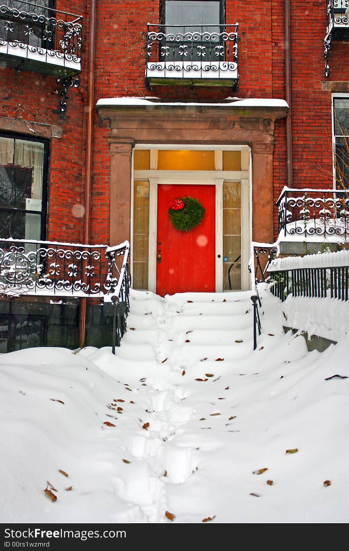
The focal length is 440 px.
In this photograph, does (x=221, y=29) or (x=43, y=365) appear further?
(x=221, y=29)

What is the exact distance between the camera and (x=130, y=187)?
27.4 ft

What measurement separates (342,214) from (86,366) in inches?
202

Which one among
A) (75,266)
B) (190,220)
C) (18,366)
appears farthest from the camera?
(190,220)

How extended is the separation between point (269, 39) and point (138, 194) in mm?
3994

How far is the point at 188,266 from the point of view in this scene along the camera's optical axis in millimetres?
9492

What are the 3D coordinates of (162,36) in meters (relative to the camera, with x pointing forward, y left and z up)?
(8.45, 0.24, 4.56)

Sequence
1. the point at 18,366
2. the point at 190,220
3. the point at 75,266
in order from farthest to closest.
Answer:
the point at 190,220 > the point at 75,266 > the point at 18,366

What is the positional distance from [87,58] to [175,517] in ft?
27.4

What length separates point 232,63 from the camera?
313 inches

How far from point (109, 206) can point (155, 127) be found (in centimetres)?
173

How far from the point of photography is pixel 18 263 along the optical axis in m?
7.32

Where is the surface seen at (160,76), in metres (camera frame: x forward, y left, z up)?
(7.94, 0.24, 3.57)

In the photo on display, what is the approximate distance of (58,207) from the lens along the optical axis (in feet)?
26.1

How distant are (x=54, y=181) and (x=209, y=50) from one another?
390cm

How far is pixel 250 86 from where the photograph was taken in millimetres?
8445

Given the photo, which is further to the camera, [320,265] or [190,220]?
[190,220]

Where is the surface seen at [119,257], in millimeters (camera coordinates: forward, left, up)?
(8133, 1007, 323)

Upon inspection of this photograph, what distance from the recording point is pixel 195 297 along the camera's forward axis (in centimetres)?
796

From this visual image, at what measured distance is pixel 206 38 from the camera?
8234 millimetres

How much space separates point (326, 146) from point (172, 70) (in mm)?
3174

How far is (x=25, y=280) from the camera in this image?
22.9ft

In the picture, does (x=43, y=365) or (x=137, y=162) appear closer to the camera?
(x=43, y=365)
